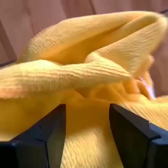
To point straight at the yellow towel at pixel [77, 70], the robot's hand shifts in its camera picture up.
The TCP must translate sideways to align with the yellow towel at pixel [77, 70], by 9 mm to the left.
